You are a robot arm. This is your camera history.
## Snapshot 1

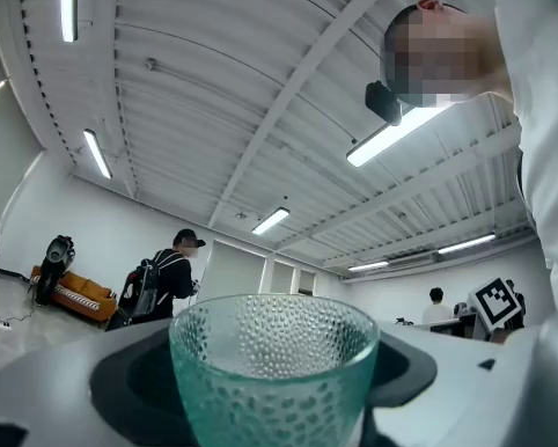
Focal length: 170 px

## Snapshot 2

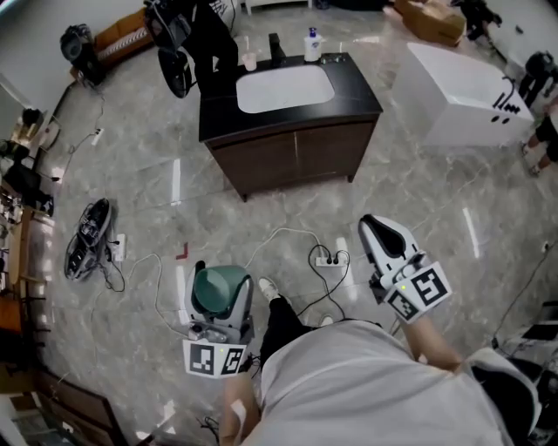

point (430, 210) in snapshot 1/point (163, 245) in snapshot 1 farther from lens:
point (163, 245) in snapshot 1
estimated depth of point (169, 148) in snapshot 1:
2.19 m
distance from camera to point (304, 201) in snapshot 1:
2.91 m
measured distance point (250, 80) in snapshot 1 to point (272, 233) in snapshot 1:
3.21 m
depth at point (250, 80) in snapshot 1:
1.37 m
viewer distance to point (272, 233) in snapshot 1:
4.18 m
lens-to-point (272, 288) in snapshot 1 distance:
4.54 m
